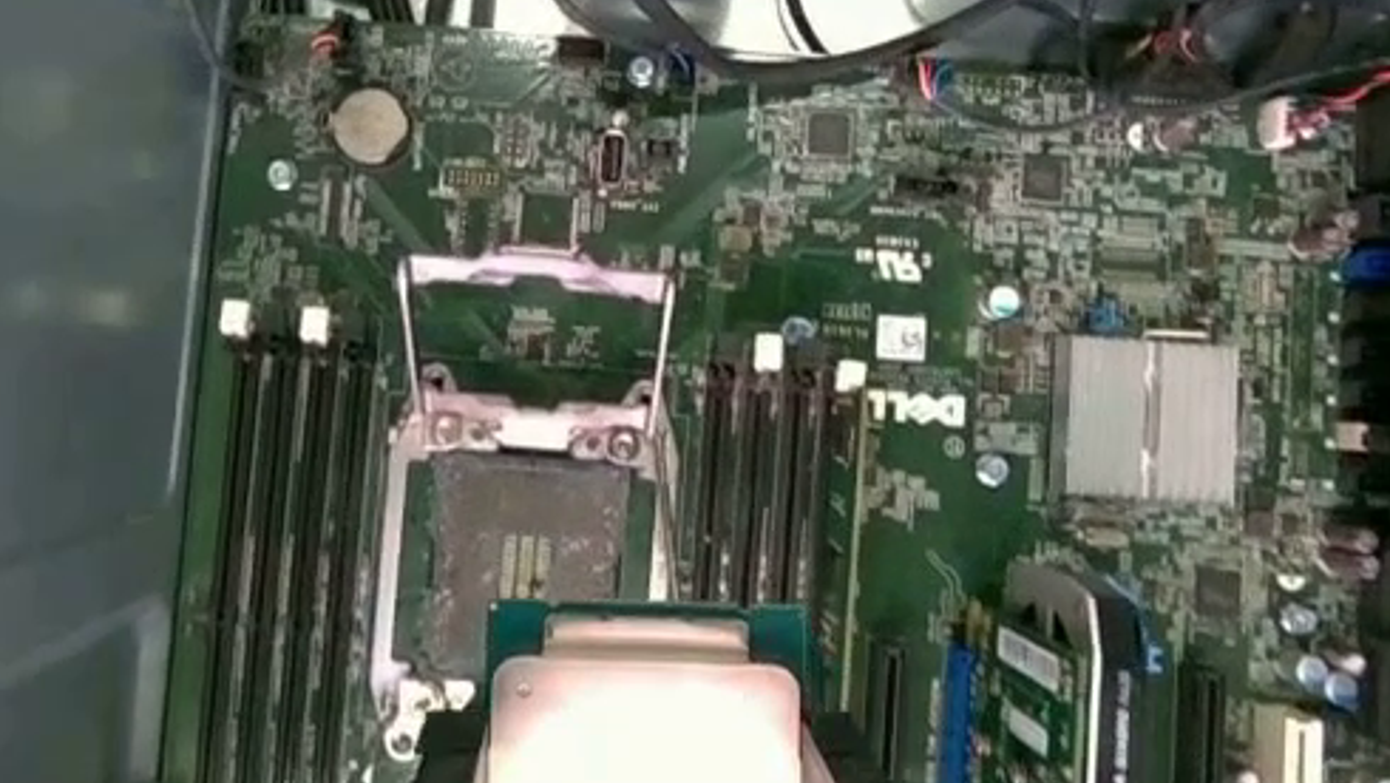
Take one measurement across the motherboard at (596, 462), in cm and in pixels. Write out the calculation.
Actual span: about 30.0 cm
Endpoints: (194, 437), (1330, 508)
Span in pixels = sqrt((1330 - 194)^2 + (508 - 437)^2) = 1138 px
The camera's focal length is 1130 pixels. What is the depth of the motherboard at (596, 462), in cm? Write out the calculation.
Distance from the camera = focal length * actual span / span in pixels = 1130 * 30.0 / 1138 = 29.8 cm
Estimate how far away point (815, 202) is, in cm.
30.2
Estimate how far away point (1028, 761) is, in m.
0.243
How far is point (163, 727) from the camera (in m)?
0.293
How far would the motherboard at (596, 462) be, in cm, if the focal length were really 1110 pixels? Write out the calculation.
Distance from the camera = focal length * actual span / span in pixels = 1110 * 30.0 / 1138 = 29.3 cm
